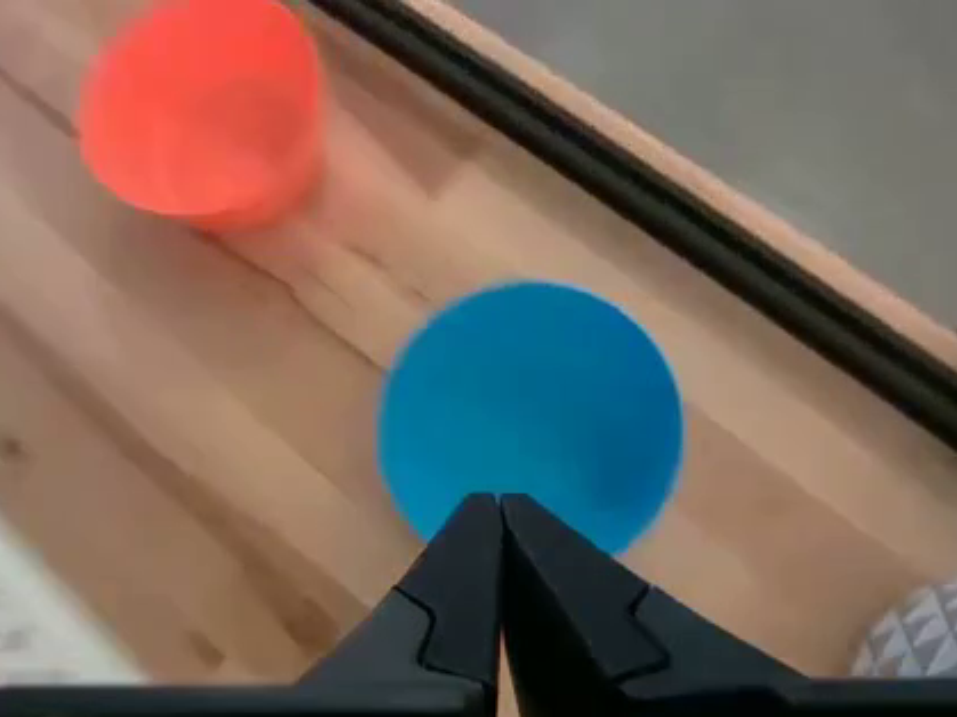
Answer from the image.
Q1. To center the orange bowl at <204, 90> on the gripper's axis, what sideways and vertical motion is required? No need to be exact.
A1. The offset is 14 cm left and 8 cm up.

Q2. Measure the gap from the fingertips to the black frame rail at <955, 409>. No need to be exact.
A2. I'd put it at 28 cm.

Q3. L/R offset to the blue bowl at <533, 412> from the tips? No need to be exact.
A3. 3 cm right, roughly.

Q4. What's the approach distance from the fingertips to the blue bowl at <533, 412>? No need to be exact.
A4. I'd say 22 cm.

Q5. Measured only along the gripper's pointing direction, how far away from the fingertips is the orange bowl at <204, 90>? No need to be exact.
A5. About 32 cm along the axis.

